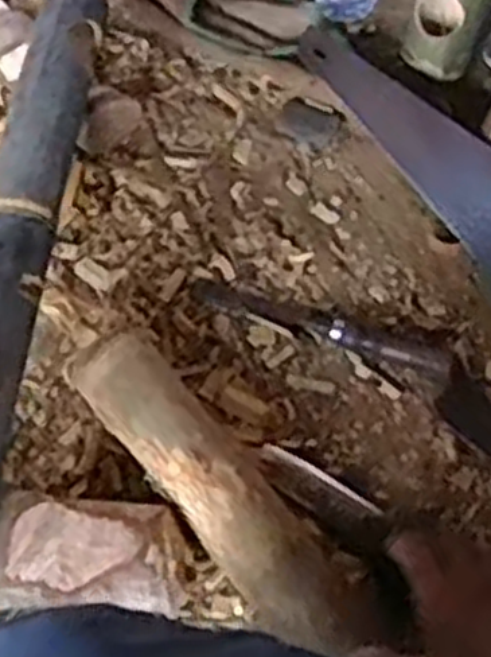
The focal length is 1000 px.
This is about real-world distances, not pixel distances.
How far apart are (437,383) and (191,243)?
0.26m

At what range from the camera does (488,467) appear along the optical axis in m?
0.81

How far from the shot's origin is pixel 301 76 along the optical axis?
3.268 feet

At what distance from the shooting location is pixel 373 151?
0.95 meters

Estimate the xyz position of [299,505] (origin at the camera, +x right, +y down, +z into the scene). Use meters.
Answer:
(0.043, 0.133, 0.800)

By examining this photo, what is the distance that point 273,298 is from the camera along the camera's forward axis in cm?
89.7

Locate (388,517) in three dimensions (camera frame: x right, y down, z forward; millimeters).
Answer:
(109, 140, 781)

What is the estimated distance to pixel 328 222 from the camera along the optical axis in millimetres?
931

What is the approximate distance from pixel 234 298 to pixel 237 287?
0.01 m

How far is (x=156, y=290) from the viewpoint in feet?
2.97

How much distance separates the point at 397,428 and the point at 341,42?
16.88 inches

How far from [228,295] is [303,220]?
105 millimetres

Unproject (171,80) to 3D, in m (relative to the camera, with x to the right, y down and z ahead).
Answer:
(-0.077, -0.256, 1.020)

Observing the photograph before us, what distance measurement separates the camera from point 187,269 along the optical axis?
91.5cm

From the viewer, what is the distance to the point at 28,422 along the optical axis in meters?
0.87

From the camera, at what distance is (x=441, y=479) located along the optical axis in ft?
2.65
